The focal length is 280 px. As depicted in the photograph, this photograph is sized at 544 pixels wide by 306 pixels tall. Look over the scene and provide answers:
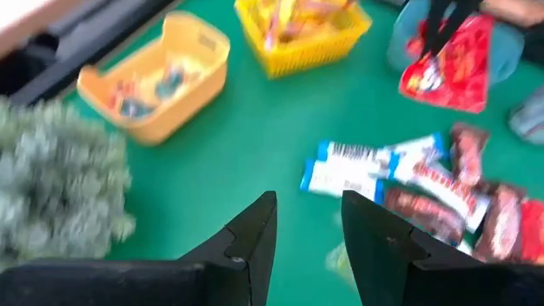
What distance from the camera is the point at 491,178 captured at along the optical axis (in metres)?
0.34

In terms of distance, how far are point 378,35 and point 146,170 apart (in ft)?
1.31

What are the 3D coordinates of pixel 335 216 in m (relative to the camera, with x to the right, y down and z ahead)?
(0.069, 0.069, 0.302)

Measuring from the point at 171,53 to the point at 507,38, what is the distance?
45.8 centimetres

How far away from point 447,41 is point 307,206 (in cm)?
19.8

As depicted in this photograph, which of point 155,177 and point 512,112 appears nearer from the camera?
point 155,177

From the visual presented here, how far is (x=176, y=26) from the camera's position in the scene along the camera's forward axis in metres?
0.36

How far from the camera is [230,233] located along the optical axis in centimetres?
7.0

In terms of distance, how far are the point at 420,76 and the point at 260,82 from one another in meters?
0.21

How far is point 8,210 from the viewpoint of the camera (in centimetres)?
15.6

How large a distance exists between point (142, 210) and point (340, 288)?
0.704 feet

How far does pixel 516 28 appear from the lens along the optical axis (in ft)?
1.40

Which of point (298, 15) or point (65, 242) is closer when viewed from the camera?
point (65, 242)

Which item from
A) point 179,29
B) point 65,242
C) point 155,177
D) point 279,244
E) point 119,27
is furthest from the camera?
point 119,27

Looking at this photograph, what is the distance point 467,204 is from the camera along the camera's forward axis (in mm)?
299

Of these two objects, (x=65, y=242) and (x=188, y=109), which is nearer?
(x=65, y=242)

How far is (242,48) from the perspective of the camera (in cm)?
41.6

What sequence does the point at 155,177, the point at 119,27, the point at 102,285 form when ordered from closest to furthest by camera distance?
the point at 102,285
the point at 155,177
the point at 119,27

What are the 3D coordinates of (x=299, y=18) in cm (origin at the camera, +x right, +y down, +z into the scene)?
(3.7, -18.3, 38.2)

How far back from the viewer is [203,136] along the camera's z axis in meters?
0.34

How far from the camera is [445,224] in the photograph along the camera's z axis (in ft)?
0.92

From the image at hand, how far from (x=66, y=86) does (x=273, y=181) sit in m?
0.30

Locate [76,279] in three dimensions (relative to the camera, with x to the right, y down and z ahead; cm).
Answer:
(-2.6, 1.7, 3.6)
